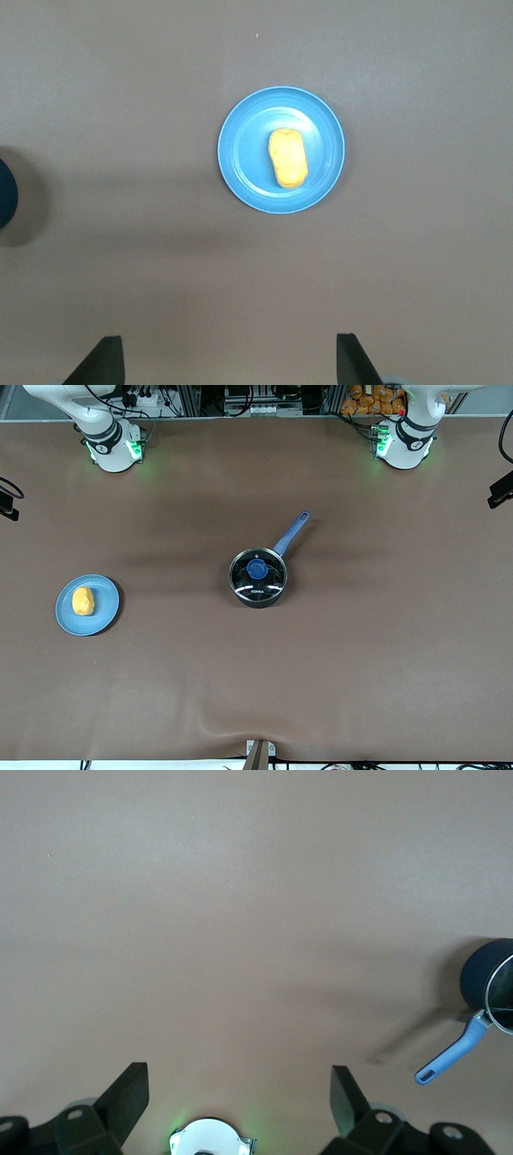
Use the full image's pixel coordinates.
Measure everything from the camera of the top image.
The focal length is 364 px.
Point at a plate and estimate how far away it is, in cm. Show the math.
Location: (242, 150)
Edges: (281, 86), (281, 214)
Size in the image = 214 - 86 = 128 px
True size ≈ 19.9 cm
Distance from the camera = focal length × true size / size in the image = 364 × 19.9 / 128 = 56.6 cm
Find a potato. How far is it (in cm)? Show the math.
Location: (288, 158)
Edges: (282, 128), (294, 188)
Size in the image = √((294 - 282)² + (188 - 128)²) = 61 px
True size ≈ 9.0 cm
Distance from the camera = focal length × true size / size in the image = 364 × 9.0 / 61 = 53.7 cm
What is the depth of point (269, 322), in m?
0.654
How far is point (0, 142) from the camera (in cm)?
60.6
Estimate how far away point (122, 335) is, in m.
0.676
